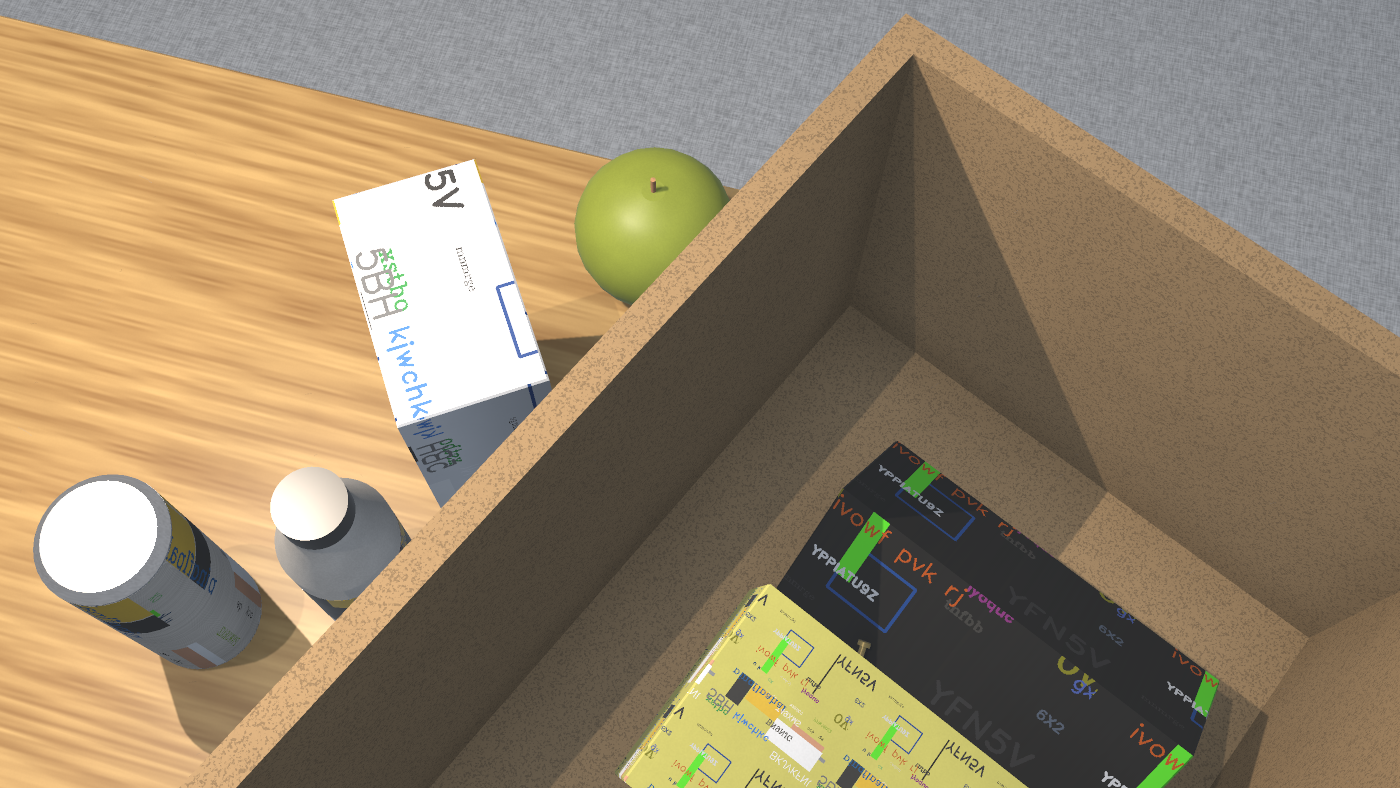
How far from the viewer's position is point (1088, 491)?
0.689 meters

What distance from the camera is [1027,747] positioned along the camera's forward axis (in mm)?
583

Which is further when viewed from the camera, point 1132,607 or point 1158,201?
point 1132,607

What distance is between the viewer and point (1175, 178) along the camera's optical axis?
5.179 ft

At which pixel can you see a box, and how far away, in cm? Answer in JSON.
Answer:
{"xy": [443, 318], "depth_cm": 52.8}

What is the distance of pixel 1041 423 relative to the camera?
681mm

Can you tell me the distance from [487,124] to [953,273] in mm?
1063

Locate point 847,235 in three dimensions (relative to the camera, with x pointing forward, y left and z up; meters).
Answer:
(0.622, -0.066, 0.071)

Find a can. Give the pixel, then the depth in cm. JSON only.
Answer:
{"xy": [146, 572], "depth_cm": 53.7}

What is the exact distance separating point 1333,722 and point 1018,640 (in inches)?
4.76

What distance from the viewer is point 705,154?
5.198 ft

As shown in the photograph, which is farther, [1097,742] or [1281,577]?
[1281,577]

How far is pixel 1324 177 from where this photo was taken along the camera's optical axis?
1.581 metres

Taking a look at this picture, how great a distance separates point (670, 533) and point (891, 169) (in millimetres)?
207

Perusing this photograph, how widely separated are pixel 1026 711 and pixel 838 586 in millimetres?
93

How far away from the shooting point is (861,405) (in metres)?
0.705

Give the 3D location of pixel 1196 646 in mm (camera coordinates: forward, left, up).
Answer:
(660, -235, -119)

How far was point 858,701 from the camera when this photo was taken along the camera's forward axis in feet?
1.713

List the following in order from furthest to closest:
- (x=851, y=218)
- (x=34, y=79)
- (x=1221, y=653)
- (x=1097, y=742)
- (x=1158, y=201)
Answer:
(x=34, y=79)
(x=1221, y=653)
(x=851, y=218)
(x=1097, y=742)
(x=1158, y=201)
